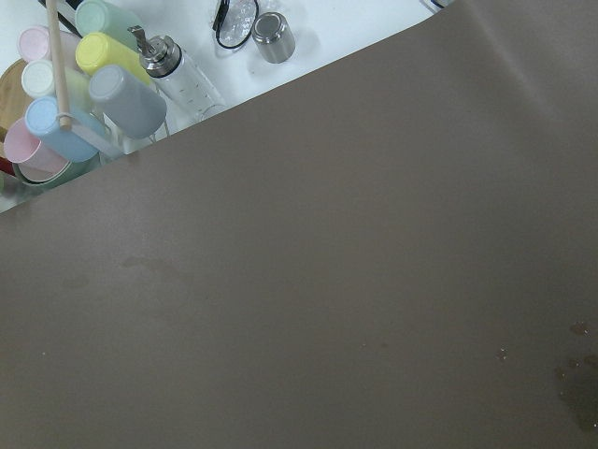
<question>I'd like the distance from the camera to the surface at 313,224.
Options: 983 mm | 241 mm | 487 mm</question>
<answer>487 mm</answer>
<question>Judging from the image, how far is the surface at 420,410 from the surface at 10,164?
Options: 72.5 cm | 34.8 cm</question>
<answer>72.5 cm</answer>
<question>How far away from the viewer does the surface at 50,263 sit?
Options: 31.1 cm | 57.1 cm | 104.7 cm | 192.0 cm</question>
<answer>57.1 cm</answer>
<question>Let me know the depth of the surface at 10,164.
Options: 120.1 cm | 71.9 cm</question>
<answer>71.9 cm</answer>
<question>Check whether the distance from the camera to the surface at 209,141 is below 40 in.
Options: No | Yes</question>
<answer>Yes</answer>
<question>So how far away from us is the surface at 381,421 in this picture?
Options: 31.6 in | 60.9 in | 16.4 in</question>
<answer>16.4 in</answer>
